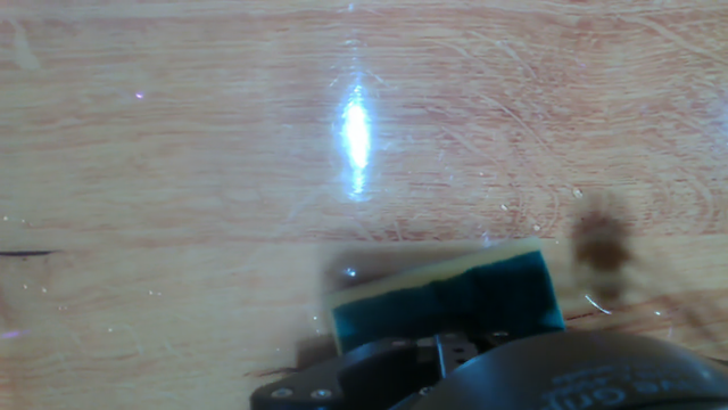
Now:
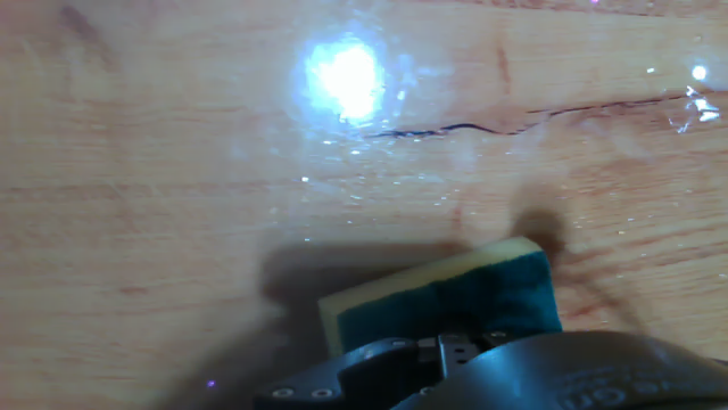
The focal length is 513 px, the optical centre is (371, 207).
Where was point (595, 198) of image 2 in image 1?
out of view
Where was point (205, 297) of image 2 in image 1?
out of view
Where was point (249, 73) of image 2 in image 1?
[142, 322]
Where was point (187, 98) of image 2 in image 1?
[84, 350]
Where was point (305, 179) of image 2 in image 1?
out of view
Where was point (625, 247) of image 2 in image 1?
out of view
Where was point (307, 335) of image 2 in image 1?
out of view
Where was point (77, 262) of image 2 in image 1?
out of view
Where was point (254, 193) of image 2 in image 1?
out of view
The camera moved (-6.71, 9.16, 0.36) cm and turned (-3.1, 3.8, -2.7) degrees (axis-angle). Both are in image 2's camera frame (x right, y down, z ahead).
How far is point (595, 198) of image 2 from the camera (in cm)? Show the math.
Same point in image 1: out of view, so can't triangulate
Depth by eye: about 24.0 cm
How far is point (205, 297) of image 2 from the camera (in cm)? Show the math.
Same point in image 1: out of view, so can't triangulate
Depth by eye: about 22.8 cm
